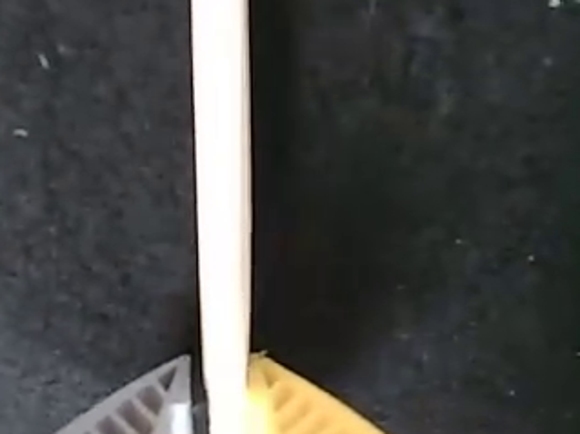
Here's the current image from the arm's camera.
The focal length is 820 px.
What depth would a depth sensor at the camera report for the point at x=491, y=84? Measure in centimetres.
10.1
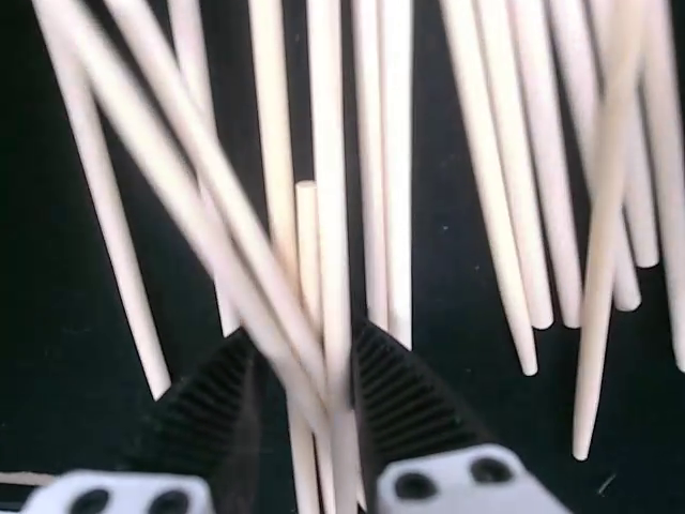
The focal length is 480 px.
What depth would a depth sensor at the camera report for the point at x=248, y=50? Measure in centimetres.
10.4
